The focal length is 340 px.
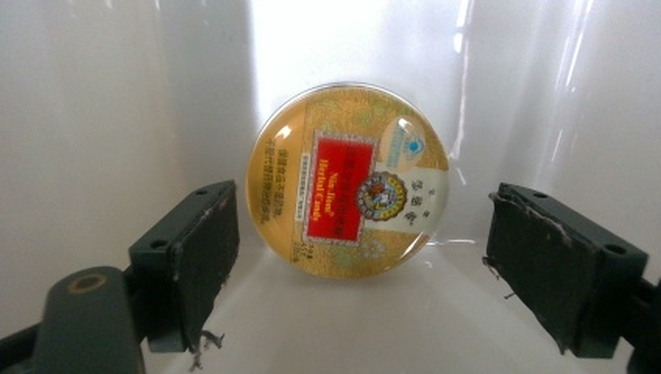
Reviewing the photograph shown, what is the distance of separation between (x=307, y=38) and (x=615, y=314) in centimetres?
12.8

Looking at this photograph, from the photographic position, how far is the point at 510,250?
91 mm

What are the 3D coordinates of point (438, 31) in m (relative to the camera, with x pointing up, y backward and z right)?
(0.063, -0.137, 0.044)

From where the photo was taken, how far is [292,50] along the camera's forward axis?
0.138 meters

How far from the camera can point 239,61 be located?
0.139 m

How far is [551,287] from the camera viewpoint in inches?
3.00

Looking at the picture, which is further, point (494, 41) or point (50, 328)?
point (494, 41)

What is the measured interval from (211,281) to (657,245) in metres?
0.202

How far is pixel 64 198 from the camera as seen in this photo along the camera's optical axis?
149mm

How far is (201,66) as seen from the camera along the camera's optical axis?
0.452ft

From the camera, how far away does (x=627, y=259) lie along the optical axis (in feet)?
0.204

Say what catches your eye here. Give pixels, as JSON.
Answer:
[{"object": "round tin", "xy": [348, 179]}]

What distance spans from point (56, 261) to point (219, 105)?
11.0 centimetres

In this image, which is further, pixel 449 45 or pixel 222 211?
pixel 449 45

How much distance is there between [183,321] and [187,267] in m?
0.011

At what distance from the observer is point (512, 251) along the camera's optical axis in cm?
9.0

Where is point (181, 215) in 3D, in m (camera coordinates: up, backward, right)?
(-0.007, -0.077, -0.034)

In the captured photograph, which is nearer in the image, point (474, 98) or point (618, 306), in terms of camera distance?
point (618, 306)
